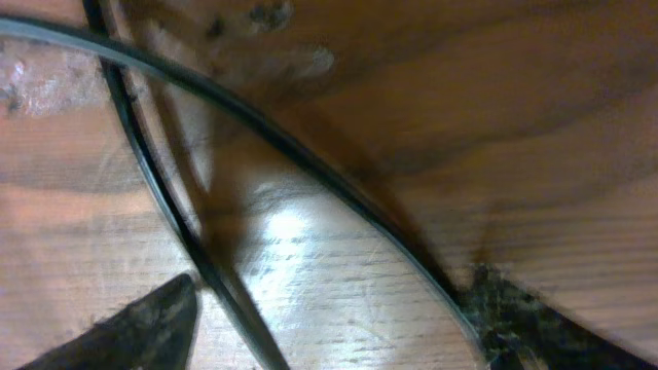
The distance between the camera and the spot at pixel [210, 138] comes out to 8.2 cm.
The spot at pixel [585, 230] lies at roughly 8.7 cm from the camera.
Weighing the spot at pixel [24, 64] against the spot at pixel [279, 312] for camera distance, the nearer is the spot at pixel [24, 64].
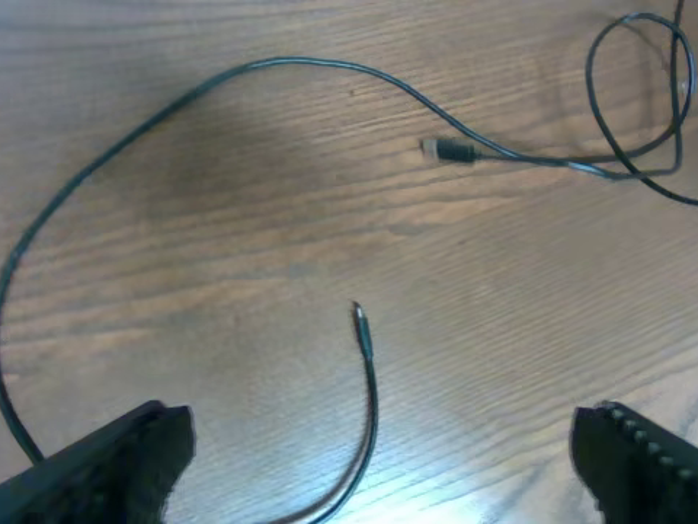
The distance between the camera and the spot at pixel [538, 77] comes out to 38.8 cm.
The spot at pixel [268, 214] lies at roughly 32.8 cm from the camera.
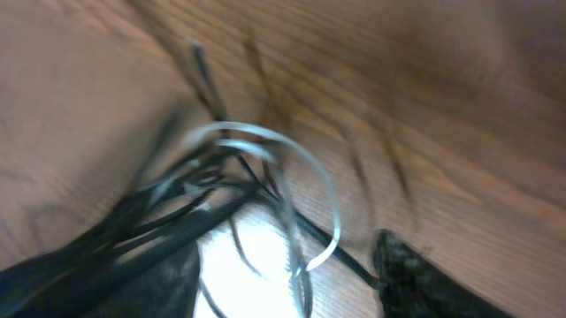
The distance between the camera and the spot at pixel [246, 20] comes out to 26.5 cm.
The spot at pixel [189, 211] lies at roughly 26.5 cm from the camera.
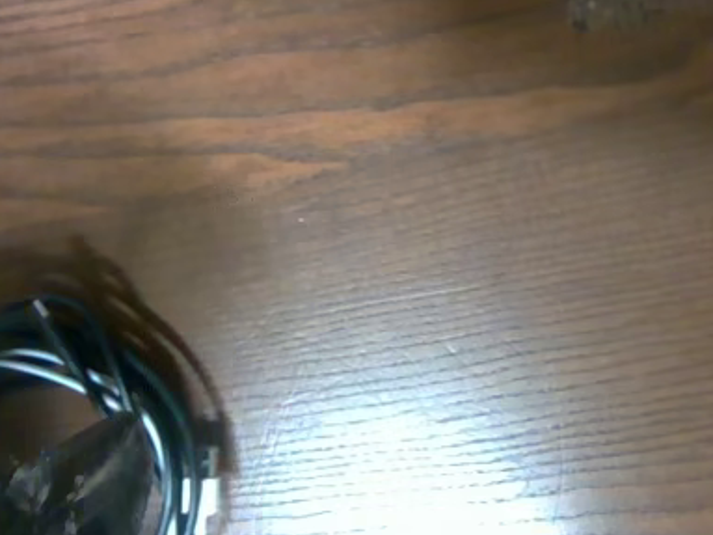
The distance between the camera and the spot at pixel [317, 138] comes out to 25.0 cm.
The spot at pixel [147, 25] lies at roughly 25.9 cm from the camera.
